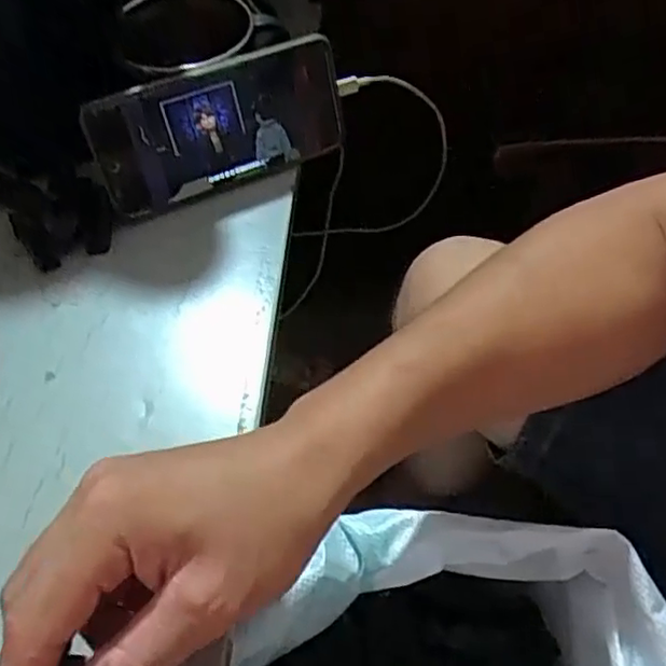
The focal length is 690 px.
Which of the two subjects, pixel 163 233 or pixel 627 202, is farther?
pixel 163 233

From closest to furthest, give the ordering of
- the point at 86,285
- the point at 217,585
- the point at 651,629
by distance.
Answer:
the point at 217,585, the point at 651,629, the point at 86,285

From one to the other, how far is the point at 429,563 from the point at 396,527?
1.10 inches

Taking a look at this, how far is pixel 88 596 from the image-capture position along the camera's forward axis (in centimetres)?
22.7

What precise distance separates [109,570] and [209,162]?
28.2cm

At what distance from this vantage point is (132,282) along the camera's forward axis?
411mm

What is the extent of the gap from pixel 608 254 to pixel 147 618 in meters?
0.262

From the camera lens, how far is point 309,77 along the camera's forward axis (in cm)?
43.8

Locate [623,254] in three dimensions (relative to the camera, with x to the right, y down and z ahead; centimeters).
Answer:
(14.3, -3.8, 33.7)

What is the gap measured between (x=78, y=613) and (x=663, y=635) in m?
0.293

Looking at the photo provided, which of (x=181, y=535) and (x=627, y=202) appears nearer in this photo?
(x=181, y=535)

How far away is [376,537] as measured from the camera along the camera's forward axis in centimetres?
38.7

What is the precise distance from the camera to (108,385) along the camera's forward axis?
37.3 cm

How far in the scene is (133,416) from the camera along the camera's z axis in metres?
0.361

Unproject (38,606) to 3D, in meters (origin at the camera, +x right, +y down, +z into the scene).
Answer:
(-0.095, 0.088, 0.222)

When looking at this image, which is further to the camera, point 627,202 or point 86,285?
point 86,285

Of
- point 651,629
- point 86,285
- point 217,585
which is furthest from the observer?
point 86,285

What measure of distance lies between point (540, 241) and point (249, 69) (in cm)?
20.5

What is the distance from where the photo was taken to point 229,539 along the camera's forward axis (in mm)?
238

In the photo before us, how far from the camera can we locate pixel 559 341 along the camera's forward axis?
32.4 cm

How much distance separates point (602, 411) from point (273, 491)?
22.4 cm

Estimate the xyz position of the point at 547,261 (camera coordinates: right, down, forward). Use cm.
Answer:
(10.6, -3.5, 33.7)

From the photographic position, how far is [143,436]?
0.354 meters
